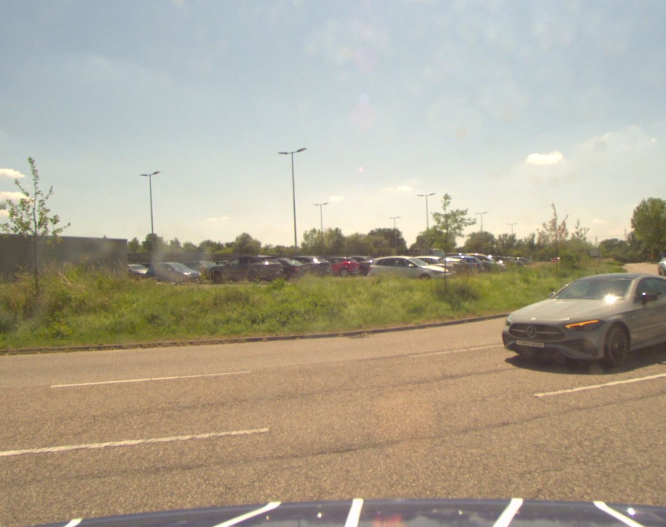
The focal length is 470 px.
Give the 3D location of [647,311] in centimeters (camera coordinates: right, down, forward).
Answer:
(533, 82, 766)

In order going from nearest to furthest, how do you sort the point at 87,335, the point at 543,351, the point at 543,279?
the point at 543,351 → the point at 87,335 → the point at 543,279

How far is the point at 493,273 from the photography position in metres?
27.2

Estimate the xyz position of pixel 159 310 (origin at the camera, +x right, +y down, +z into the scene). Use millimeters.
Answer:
(-4927, 1351, 13762)

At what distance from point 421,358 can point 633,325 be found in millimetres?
3853

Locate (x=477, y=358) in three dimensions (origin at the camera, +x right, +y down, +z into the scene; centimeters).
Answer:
(287, 187, 909)

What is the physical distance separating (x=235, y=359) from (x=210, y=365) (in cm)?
64

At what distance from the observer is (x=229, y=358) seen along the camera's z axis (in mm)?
10405

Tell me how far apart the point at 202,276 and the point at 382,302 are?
55.8 feet

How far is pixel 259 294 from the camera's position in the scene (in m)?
15.9

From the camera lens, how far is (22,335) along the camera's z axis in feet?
41.8

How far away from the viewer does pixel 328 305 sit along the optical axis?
14.9 meters

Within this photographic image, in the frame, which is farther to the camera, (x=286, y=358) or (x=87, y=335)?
(x=87, y=335)

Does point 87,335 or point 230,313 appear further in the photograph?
point 230,313

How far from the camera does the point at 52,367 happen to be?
10.2m

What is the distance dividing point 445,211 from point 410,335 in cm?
658

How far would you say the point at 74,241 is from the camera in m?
19.6

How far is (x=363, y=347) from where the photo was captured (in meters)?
11.1

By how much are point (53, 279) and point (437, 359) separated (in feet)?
43.6

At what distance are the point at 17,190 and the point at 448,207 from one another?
1400 cm

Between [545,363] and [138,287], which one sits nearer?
[545,363]

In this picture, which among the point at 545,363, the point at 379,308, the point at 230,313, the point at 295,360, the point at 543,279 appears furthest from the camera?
the point at 543,279

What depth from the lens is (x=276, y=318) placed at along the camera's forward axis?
13.8m
